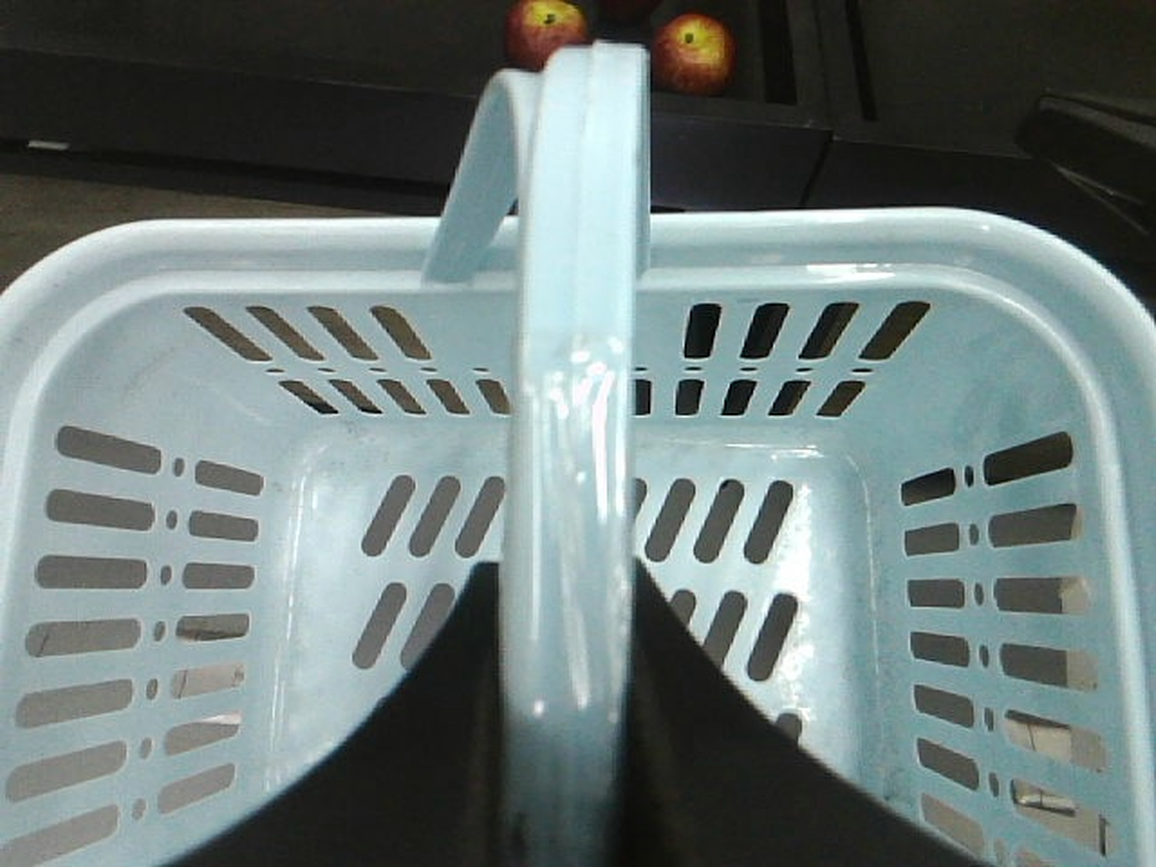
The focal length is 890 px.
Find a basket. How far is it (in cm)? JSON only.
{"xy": [876, 470], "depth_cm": 30.6}
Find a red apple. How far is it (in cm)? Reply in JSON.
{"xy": [692, 55], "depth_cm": 73.9}
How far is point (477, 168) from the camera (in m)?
0.164
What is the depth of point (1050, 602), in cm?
21.9
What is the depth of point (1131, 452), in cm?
18.6
